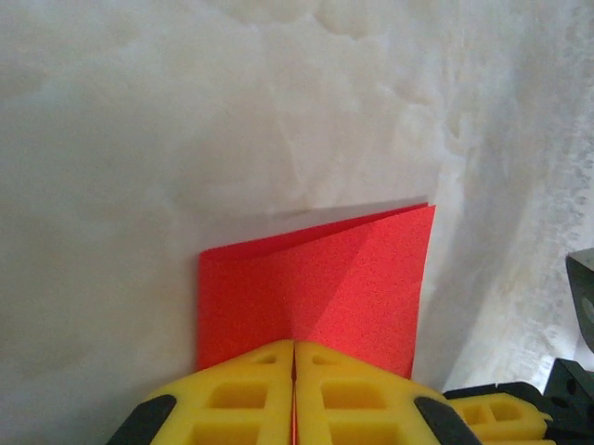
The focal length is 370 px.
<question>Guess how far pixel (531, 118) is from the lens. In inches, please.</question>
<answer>8.0 inches</answer>
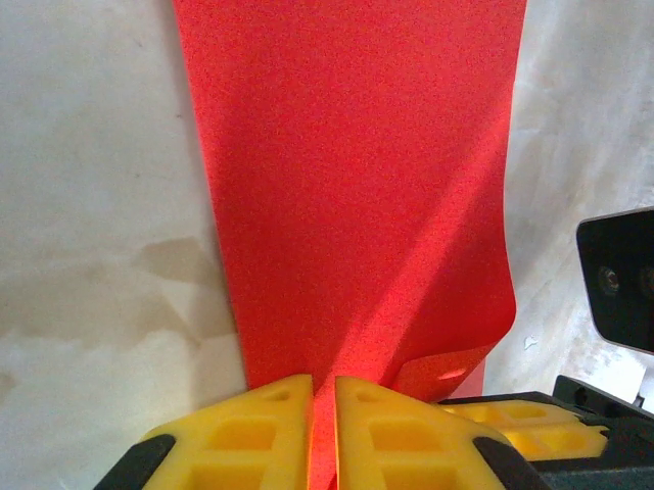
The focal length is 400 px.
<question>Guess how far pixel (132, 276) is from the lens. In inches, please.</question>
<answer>2.4 inches</answer>
